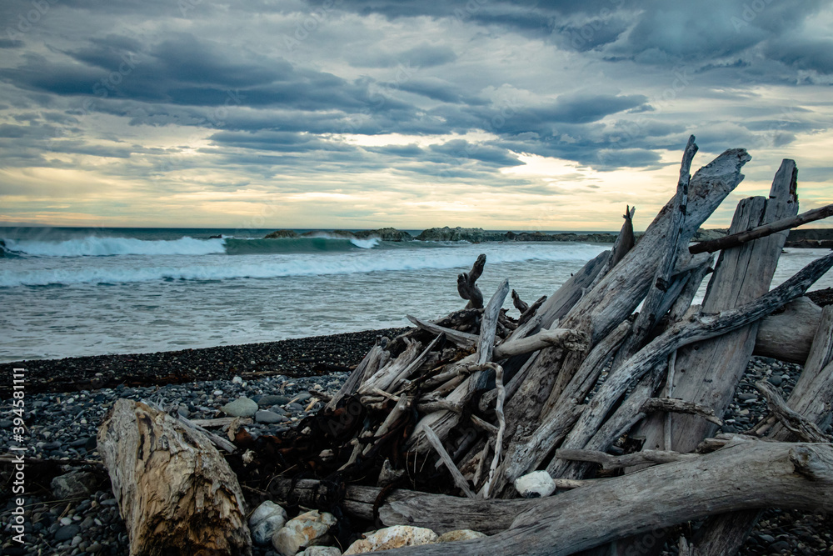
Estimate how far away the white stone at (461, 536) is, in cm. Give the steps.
Edges: (436, 540), (486, 535)
Actual size ≈ 27.8 cm
Size in pixels = √((486 − 436)² + (540 − 535)²) = 50 px
Focal length ≈ 510 px
Depth = focal length × actual size ÷ size in pixels = 510 × 27.8 ÷ 50 = 283.6 cm
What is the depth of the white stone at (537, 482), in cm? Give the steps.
Edges: (513, 484), (555, 484)
Actual size ≈ 24.0 cm
Size in pixels = 555 − 513 = 42 px
Depth = focal length × actual size ÷ size in pixels = 510 × 24.0 ÷ 42 = 291.4 cm
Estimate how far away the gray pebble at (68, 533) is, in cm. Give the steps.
Edges: (54, 534), (80, 531)
Actual size ≈ 17.7 cm
Size in pixels = √((80 − 54)² + (534 − 531)²) = 26 px
Depth = focal length × actual size ÷ size in pixels = 510 × 17.7 ÷ 26 = 347.2 cm
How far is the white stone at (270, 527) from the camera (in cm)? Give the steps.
Edges: (278, 514), (255, 544)
Actual size ≈ 25.5 cm
Size in pixels = √((278 − 255)² + (544 − 514)²) = 38 px
Depth = focal length × actual size ÷ size in pixels = 510 × 25.5 ÷ 38 = 342.2 cm
